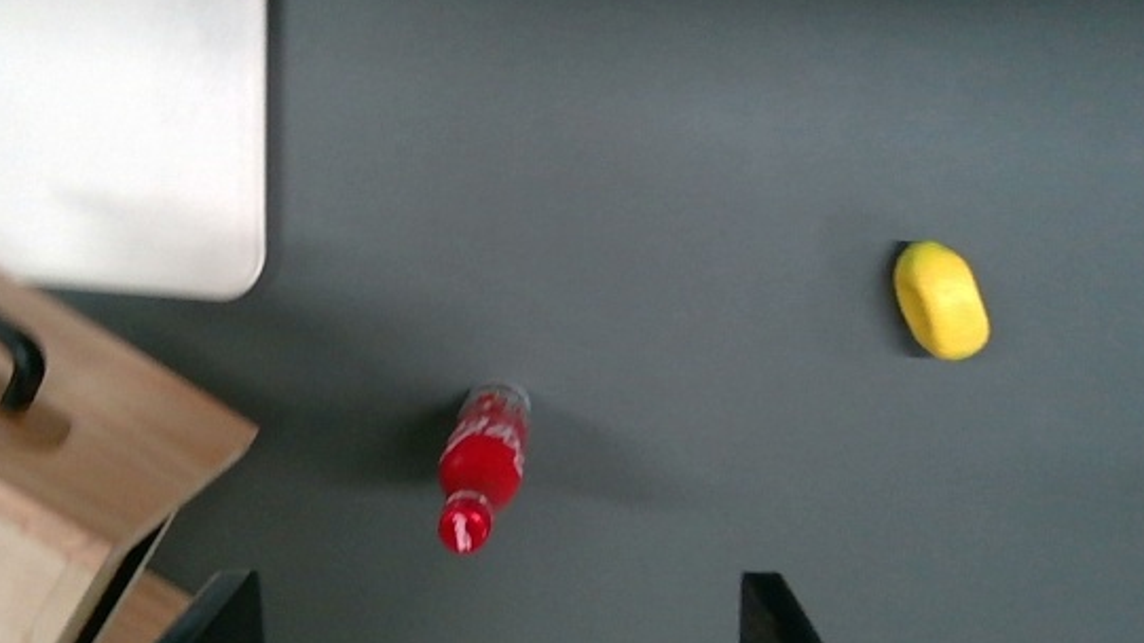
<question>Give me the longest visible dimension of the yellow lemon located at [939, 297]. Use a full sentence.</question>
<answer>At full length, the yellow lemon located at [939, 297] measures close to 8.5 cm.</answer>
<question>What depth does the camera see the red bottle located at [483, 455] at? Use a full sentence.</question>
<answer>The range from the camera to the red bottle located at [483, 455] is 49.3 cm.</answer>
